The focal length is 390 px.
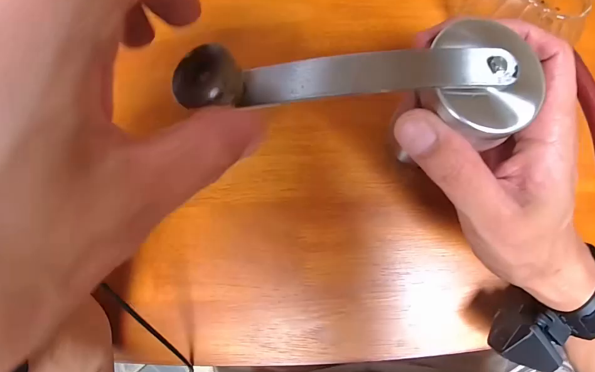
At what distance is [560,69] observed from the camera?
0.130 metres

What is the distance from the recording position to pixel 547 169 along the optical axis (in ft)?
0.451

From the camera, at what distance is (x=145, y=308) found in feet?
0.850

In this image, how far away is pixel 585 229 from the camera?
0.803ft

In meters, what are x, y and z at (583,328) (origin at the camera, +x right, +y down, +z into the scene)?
(0.172, 0.080, 0.174)

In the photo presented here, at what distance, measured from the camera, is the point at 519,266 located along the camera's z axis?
0.159 meters

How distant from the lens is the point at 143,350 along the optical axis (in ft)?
0.875

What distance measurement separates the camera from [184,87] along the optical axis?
12.8 cm

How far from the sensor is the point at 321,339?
0.255 m

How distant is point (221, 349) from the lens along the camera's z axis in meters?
0.256
